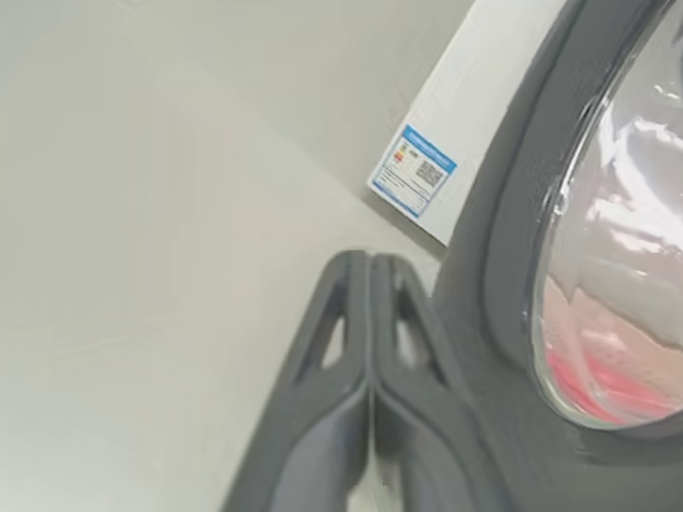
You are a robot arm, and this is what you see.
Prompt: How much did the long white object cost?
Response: Can't tell from the photo.

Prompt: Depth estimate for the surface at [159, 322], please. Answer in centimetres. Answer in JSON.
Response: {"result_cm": 66.6}

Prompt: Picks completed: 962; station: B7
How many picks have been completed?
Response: 962 picks have been completed.

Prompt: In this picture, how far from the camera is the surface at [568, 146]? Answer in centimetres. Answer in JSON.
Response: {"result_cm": 43.5}

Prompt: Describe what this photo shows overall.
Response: Dark grey gripper fingers reach up from the bottom of the view against a plain, pale background. Near the top, a long white object carries a blue and white label with a square code on it. On the right, a curved dark grey frame surrounds a shiny, clear or reflective panel with pink and white areas.

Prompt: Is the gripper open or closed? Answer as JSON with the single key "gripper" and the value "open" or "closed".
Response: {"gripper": "closed"}

